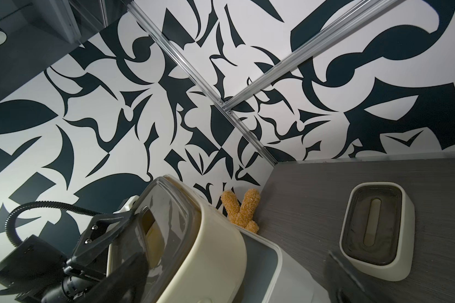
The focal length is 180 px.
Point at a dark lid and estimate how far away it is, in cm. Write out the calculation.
Location: (369, 242)
Edge pixels: (366, 262), (377, 185)
Size in the image = sqrt((377 - 366)^2 + (262 - 185)^2) = 78 px
Physical size: about 18.0 cm
Depth = focal length * physical size / size in the image = 180 * 18.0 / 78 = 41.5 cm
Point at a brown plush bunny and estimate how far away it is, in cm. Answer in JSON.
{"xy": [239, 214], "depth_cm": 81.0}
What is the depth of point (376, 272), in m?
0.380
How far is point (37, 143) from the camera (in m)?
0.582
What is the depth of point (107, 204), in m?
0.667
